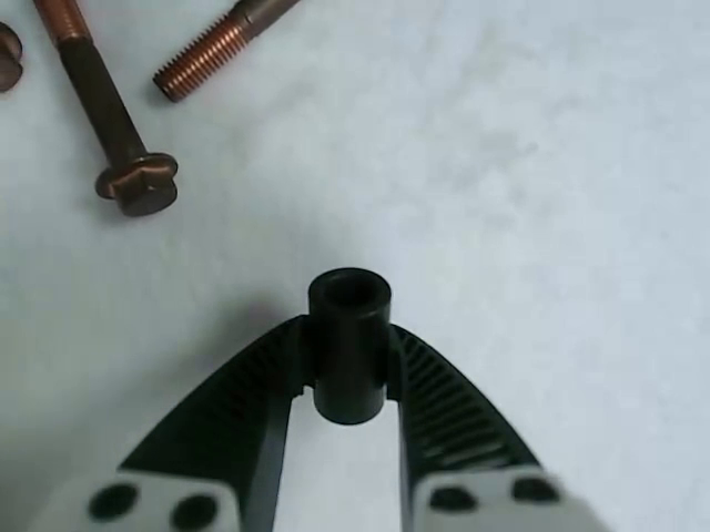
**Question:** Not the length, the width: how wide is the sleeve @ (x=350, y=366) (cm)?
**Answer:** roughly 1.9 cm

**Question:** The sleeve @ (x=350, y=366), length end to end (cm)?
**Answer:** roughly 4.1 cm

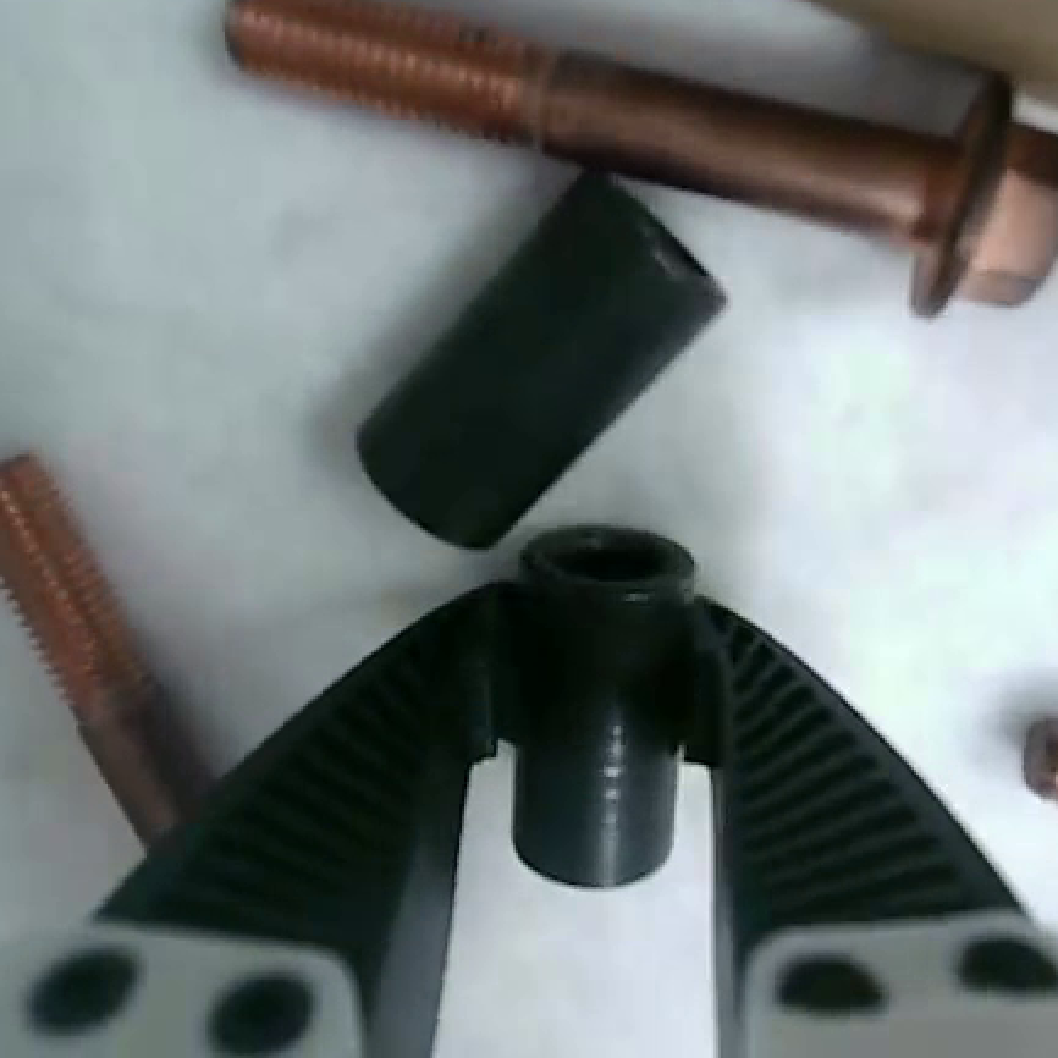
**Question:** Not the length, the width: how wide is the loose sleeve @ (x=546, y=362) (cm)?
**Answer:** roughly 1.7 cm

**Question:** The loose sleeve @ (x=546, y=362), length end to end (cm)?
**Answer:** roughly 3.6 cm

